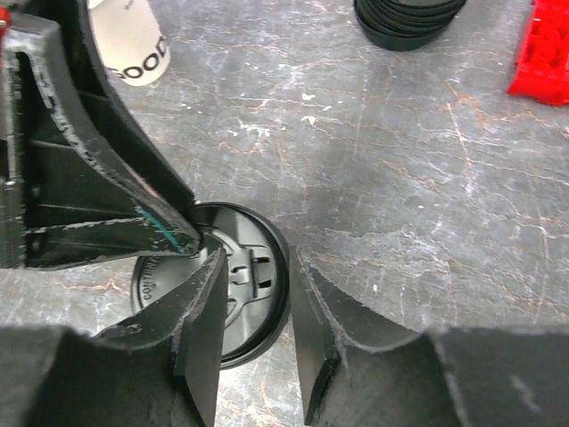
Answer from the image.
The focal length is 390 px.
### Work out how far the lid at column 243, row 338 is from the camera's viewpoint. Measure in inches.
That's 7.3 in.

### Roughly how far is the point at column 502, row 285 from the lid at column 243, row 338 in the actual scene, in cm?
Roughly 20.4 cm in a straight line.

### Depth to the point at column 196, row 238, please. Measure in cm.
19.6 cm.

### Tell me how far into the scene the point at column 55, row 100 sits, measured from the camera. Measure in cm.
The point at column 55, row 100 sits about 11.5 cm away.

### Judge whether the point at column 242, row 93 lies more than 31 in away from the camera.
nope

